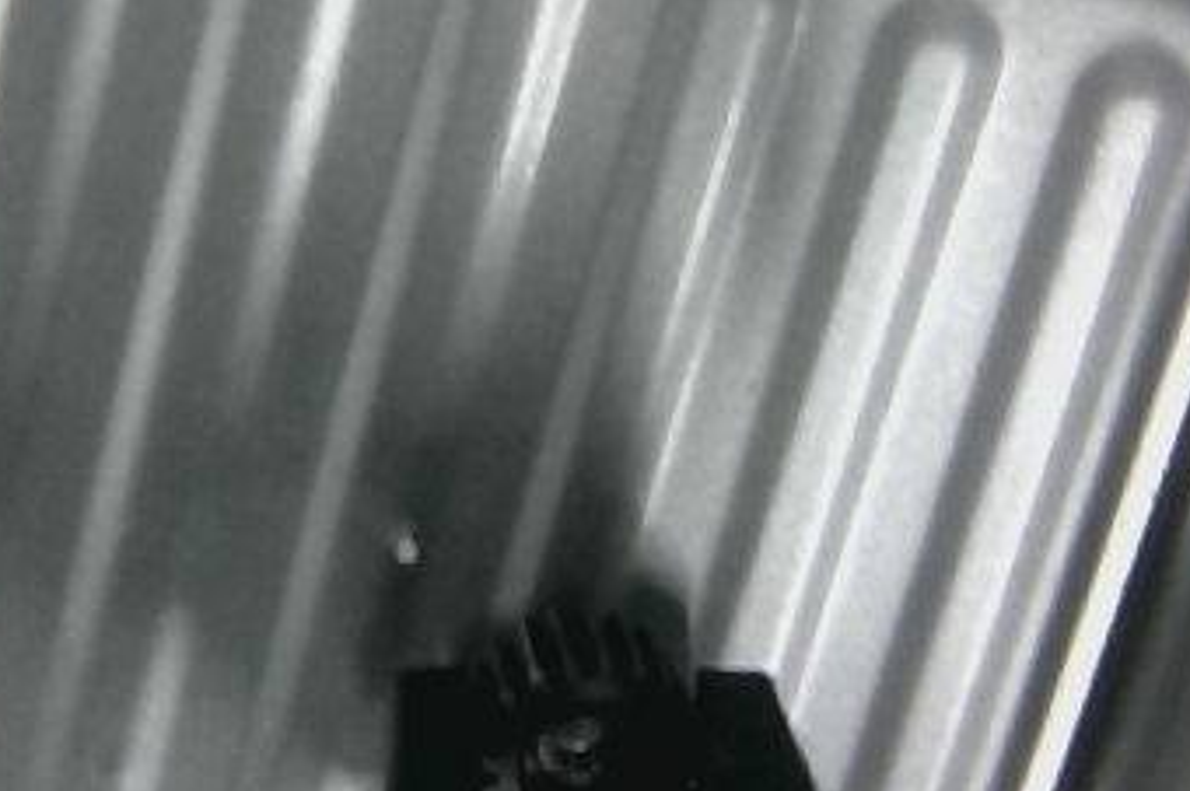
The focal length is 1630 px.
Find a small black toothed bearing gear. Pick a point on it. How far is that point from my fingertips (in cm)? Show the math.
Where the fingertips would meet: at (581, 775), depth: about 16.0 cm
Small black toothed bearing gear: at (582, 705), depth: about 14.7 cm
Forward = object depth - fingertip depth = 14.7 - 16.0 = -1.3 cm
Right of the fingertips: about -0.1 cm
Down from the fingertips: about -1.1 cm
Straight-line distance = sqrt(forward^2 + right^2 + down^2) = sqrt((-1.3)^2 + (-0.1)^2 + (-1.1)^2) = 1.7 cm
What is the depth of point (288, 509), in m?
0.15
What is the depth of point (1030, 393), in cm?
15.9
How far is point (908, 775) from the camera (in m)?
0.17
